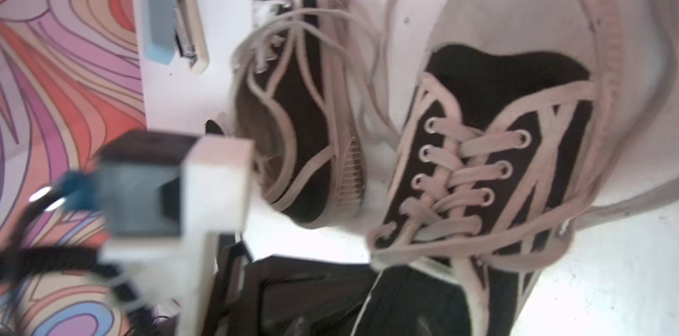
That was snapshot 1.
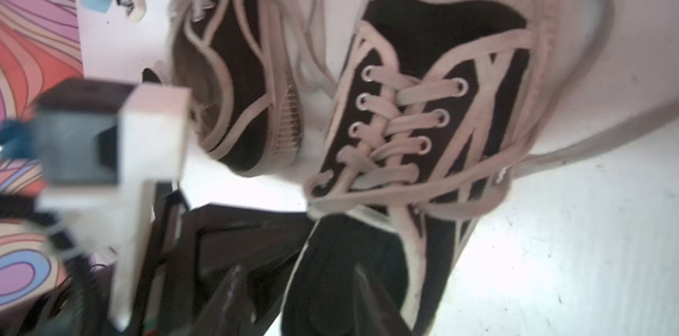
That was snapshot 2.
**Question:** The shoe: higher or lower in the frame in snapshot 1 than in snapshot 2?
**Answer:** Lower

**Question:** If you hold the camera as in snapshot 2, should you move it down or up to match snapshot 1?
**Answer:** Up

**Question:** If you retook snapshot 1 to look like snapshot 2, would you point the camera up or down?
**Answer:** Down

